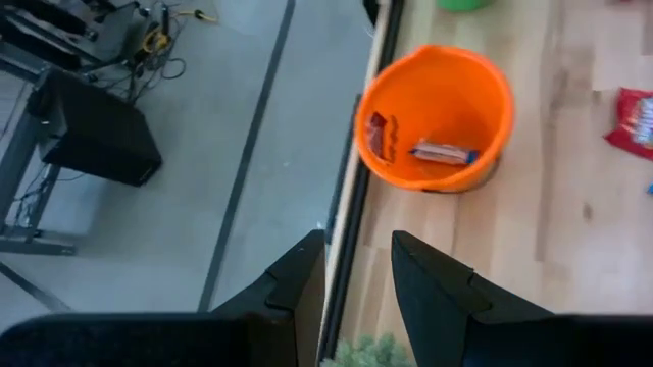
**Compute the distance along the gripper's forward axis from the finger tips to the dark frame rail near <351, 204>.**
around 373 mm

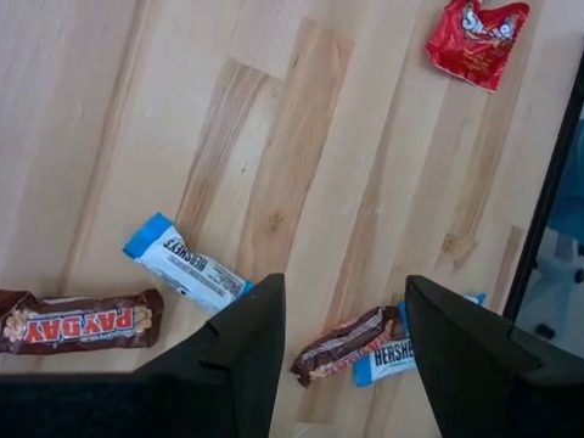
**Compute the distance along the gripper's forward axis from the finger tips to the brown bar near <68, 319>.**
around 98 mm

